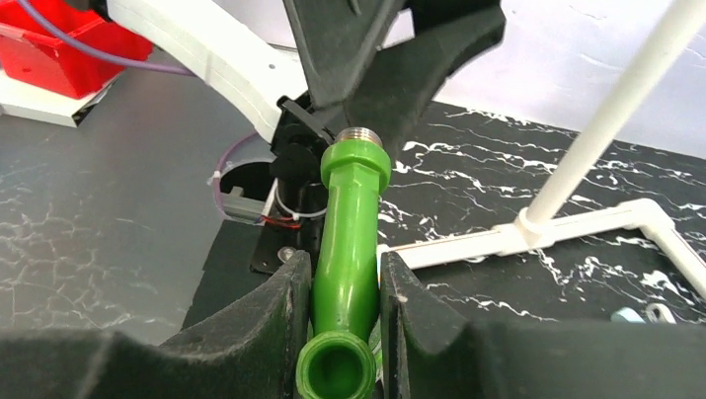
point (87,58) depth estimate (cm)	52
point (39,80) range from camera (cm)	53
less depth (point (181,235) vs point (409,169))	point (181,235)
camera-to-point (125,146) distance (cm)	51
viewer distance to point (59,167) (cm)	48
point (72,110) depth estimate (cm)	52
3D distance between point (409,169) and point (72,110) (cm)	41
